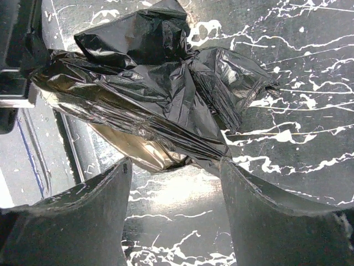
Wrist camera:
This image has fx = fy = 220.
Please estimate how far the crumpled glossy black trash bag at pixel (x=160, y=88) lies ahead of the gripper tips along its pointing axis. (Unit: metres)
about 0.063m
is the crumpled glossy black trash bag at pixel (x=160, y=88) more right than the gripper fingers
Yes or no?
no
